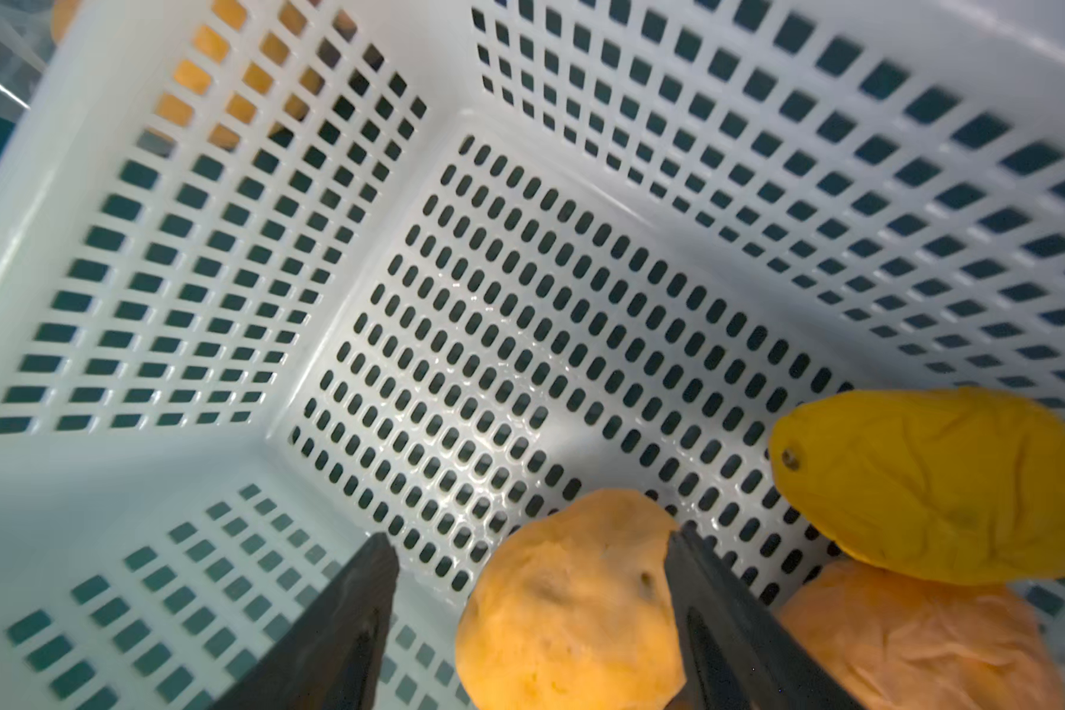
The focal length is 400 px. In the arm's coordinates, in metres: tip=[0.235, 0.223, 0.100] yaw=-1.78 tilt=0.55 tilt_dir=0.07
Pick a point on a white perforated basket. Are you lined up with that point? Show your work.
White perforated basket: at (470, 270)
Going straight down, the gripper lands at: (557, 469)
Gap right in the picture ≈ -0.042 m
Gap up in the picture ≈ 0.088 m
Picture right, in the arm's axes = (cos(yaw), sin(yaw)) = (cos(-1.78), sin(-1.78)) = (-0.208, -0.978)
Picture up, in the arm's axes = (-sin(yaw), cos(yaw)) = (0.978, -0.208)
Move = gap right * picture right + gap up * picture up = -0.042 * (-0.208, -0.978) + 0.088 * (0.978, -0.208) = (0.095, 0.023) m
Goal = tip + move = (0.235, 0.223) + (0.095, 0.023) = (0.330, 0.246) m
Length of the move = sqrt(0.095^2 + 0.023^2) = 0.098 m
Lined up (within 0.02 m)? 0.098 >= 0.02, so no
